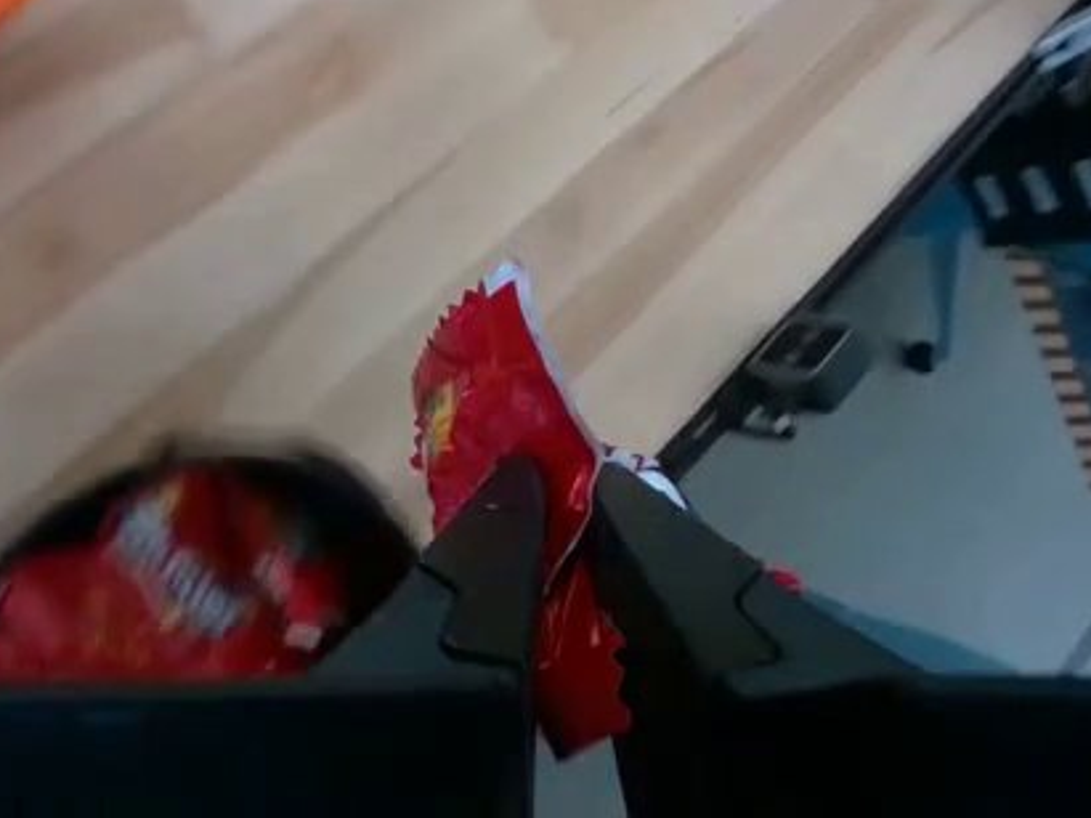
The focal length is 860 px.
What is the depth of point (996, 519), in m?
1.94
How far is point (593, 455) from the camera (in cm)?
10.2
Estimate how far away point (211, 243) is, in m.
0.35
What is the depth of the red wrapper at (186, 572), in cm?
24.7
